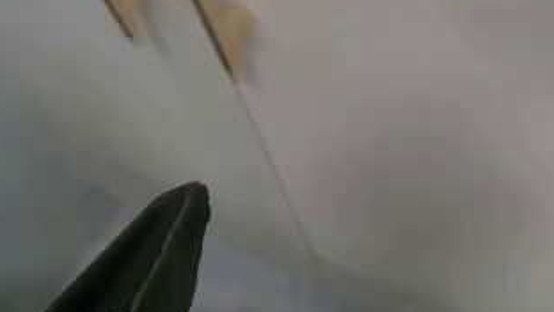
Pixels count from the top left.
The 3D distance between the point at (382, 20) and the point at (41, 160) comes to 688 mm.
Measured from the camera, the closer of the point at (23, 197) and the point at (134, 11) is the point at (134, 11).
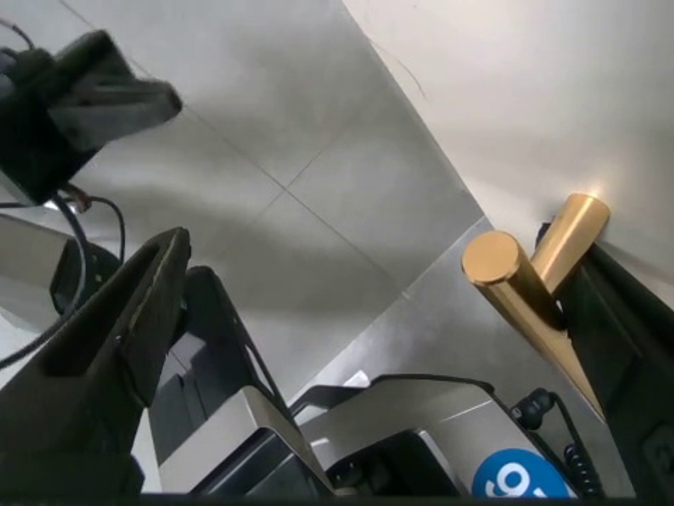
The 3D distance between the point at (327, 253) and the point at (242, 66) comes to 361 mm.
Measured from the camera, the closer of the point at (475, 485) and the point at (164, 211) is the point at (475, 485).
